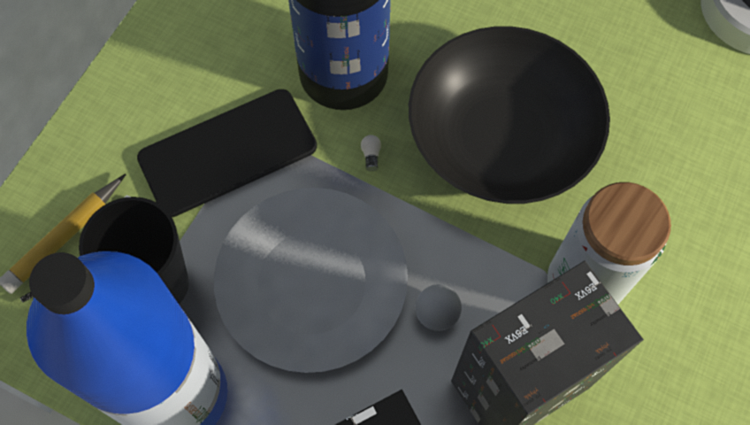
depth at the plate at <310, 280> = 79.9cm
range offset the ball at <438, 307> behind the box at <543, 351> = 14.5cm
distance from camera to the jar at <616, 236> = 65.9cm
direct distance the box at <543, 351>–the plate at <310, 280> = 25.8cm
